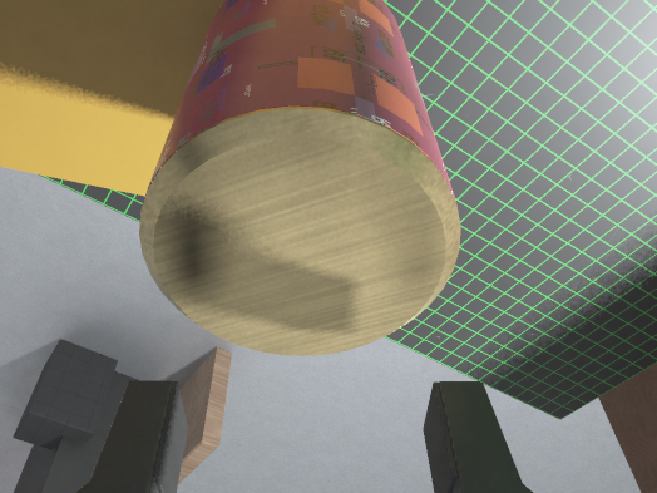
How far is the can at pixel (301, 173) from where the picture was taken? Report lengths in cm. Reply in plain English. Along the camera's viewing axis, the can at pixel (301, 173) is 11.6 centimetres out.
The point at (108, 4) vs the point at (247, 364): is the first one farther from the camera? Nope
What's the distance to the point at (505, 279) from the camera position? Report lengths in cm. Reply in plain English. In this image, the depth of the point at (505, 279) is roughly 29.1 centimetres.
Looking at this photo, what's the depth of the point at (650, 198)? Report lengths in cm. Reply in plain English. The distance between the lens and the point at (650, 198) is 26.0 centimetres.
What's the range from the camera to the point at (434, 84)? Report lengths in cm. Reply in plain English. The z-distance from the camera to the point at (434, 84) is 22.2 centimetres.
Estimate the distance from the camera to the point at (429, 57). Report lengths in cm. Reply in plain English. The depth of the point at (429, 57) is 21.5 centimetres.
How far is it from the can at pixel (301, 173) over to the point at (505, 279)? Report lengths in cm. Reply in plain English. Straight-line distance, the can at pixel (301, 173) to the point at (505, 279): 20.1 centimetres.
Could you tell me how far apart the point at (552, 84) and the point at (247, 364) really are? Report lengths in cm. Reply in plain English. Straight-line distance, the point at (552, 84) to the point at (247, 364): 159.0 centimetres.
